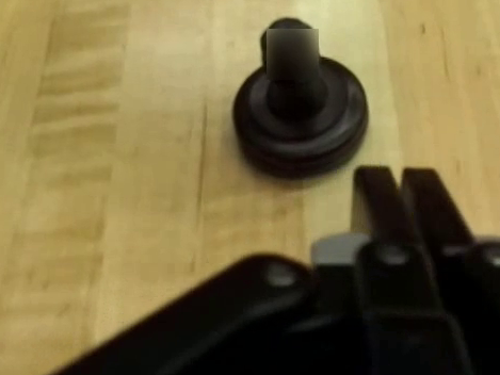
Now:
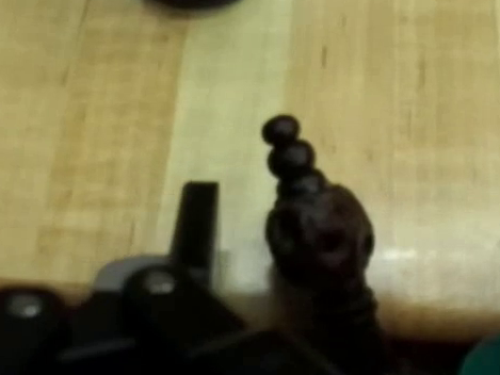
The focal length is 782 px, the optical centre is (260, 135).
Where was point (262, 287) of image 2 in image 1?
out of view
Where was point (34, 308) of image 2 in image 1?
on the gripper
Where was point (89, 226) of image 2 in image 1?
out of view
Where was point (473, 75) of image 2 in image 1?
out of view
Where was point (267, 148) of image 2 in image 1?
hidden
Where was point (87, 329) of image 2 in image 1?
on the gripper
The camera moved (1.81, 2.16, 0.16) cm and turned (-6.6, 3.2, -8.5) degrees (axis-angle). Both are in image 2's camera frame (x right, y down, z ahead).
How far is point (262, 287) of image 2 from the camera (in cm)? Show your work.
Match in image 1: out of view, so can't triangulate
Depth by eye ≈ 17.1 cm
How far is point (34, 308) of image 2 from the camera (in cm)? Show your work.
Match in image 1: it moves with the camera, so can't triangulate
Depth by eye ≈ 10.8 cm
